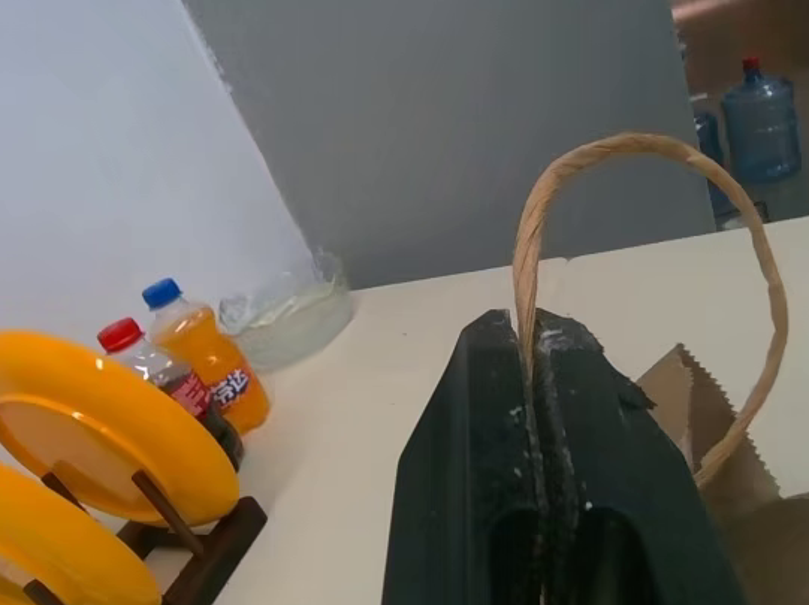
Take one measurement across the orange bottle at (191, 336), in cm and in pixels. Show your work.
Real span ≈ 15.5 cm
Edge pixels: (147, 289), (266, 415)
Apparent span = √((266 − 147)² + (415 − 289)²) = 173 px
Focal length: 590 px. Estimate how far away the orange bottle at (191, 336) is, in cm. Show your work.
Distance = focal length × real span ÷ apparent span = 590 × 15.5 ÷ 173 = 52.9 cm
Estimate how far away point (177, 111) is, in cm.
69.1
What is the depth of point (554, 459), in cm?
6.4
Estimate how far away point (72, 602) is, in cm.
30.3
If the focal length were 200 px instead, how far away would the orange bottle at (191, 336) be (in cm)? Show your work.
Distance = focal length × real span ÷ apparent span = 200 × 15.5 ÷ 173 = 17.9 cm
